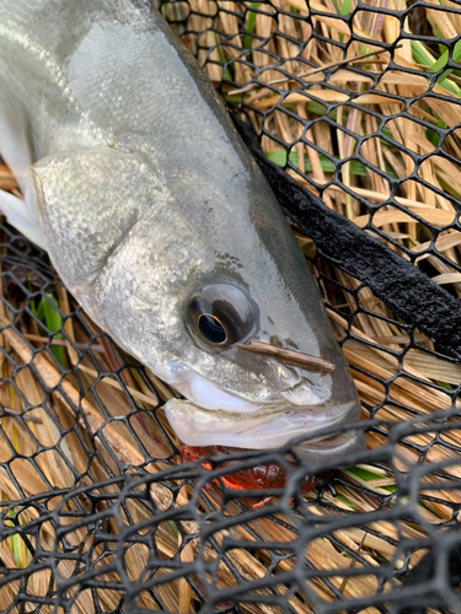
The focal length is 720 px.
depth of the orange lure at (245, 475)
around 277 mm
